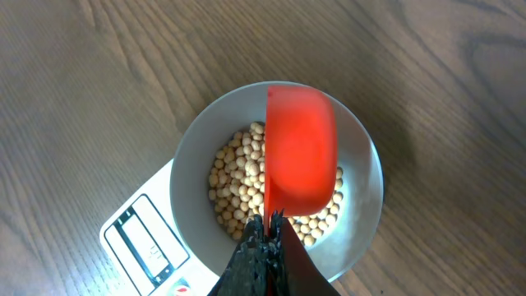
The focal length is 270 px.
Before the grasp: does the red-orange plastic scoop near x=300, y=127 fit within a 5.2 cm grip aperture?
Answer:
yes
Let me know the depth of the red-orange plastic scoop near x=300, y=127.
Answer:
The red-orange plastic scoop near x=300, y=127 sits about 10.8 cm away.
